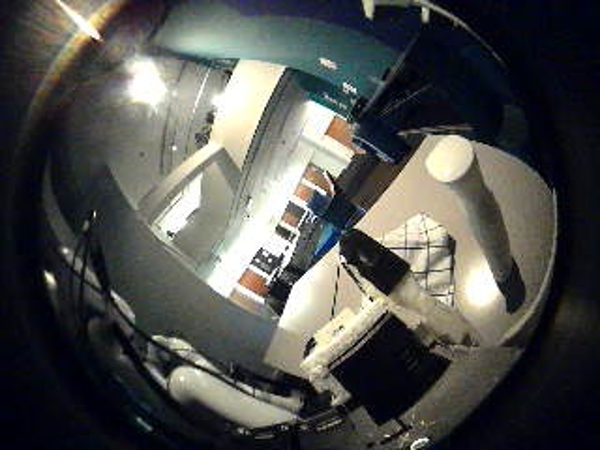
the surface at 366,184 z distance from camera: 3.55m
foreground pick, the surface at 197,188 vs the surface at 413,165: the surface at 413,165
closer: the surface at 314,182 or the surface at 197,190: the surface at 197,190
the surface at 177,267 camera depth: 1.69m
